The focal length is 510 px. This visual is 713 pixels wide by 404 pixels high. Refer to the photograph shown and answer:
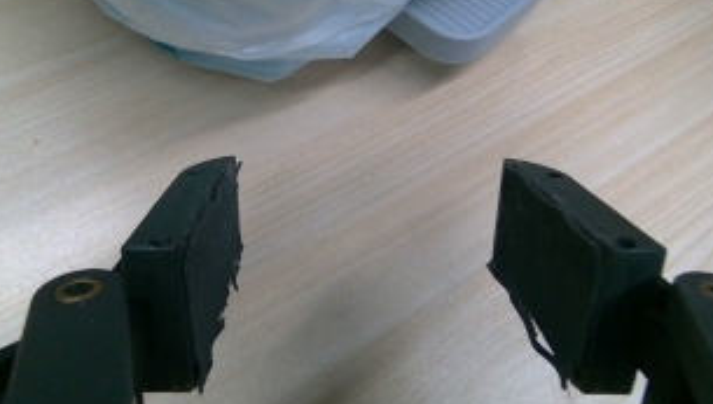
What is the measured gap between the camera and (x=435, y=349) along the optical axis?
0.429 ft

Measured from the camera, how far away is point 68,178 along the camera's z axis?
134 mm

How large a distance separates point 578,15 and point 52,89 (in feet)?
0.602

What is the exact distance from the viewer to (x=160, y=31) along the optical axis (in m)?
0.124

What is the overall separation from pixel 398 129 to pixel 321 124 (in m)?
0.024

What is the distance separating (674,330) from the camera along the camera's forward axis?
6.6cm

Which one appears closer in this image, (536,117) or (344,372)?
(344,372)

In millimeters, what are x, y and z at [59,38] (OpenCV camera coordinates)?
(-94, -52, 152)

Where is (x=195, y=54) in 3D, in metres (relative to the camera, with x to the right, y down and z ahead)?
(-0.049, -0.044, 0.147)

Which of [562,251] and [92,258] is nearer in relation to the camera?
[562,251]

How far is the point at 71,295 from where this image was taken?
6.5cm

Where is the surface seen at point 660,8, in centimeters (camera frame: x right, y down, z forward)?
(11.7, -7.5, 19.8)

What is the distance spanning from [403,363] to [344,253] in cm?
3.1

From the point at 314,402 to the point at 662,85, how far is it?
158mm

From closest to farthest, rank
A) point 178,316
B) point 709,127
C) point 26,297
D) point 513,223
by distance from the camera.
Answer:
1. point 178,316
2. point 513,223
3. point 26,297
4. point 709,127

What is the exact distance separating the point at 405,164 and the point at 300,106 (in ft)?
0.121

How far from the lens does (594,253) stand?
2.86 inches

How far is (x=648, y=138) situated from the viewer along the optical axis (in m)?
0.169

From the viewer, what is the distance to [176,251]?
0.227 ft

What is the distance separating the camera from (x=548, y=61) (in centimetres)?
17.7

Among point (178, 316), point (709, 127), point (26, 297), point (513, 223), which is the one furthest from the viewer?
point (709, 127)

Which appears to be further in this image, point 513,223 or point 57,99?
point 57,99

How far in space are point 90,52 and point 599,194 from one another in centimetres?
16.3
